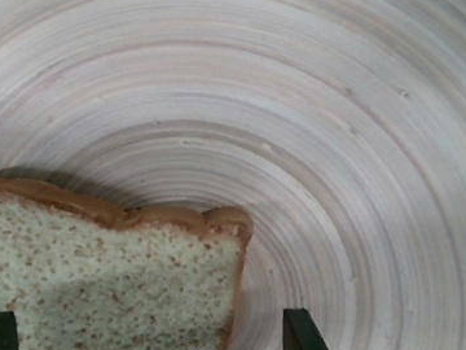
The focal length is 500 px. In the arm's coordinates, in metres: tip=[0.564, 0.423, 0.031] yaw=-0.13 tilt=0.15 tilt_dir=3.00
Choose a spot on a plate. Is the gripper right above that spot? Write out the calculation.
Plate: pixel (278, 22)
Where the gripper would land: (150, 323)
Gap right in the image ≈ 0.041 m
Gap up in the image ≈ 0.096 m
Image right, in the arm's axes = (cos(yaw), sin(yaw)) = (cos(-0.13), sin(-0.13)) = (0.992, -0.130)
Image up, in the arm's axes = (-sin(yaw), cos(yaw)) = (0.130, 0.992)
Move = gap right × image right + gap up × image up = 0.041 × (0.992, -0.130) + 0.096 × (0.130, 0.992) = (0.053, 0.090) m
Target = tip + move = (0.564, 0.423) + (0.053, 0.090) = (0.617, 0.513) m
Distance to move = √(0.053² + 0.090²) = 0.104 m
Lined up (within 0.02 m)? 0.104 ≥ 0.02, so no
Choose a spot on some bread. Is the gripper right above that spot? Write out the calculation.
Bread: pixel (121, 297)
Where the gripper would land: (150, 323)
Gap right in the image ≈ -0.008 m
Gap up in the image ≈ 0.010 m
Image right, in the arm's axes = (cos(yaw), sin(yaw)) = (cos(-0.13), sin(-0.13)) = (0.992, -0.130)
Image up, in the arm's axes = (-sin(yaw), cos(yaw)) = (0.130, 0.992)
Move = gap right × image right + gap up × image up = -0.008 × (0.992, -0.130) + 0.010 × (0.130, 0.992) = (-0.007, 0.011) m
Target = tip + move = (0.564, 0.423) + (-0.007, 0.011) = (0.557, 0.434) m
Distance to move = √((-0.007)² + 0.011²) = 0.013 m
Lined up (within 0.02 m)? 0.013 < 0.02, so yes
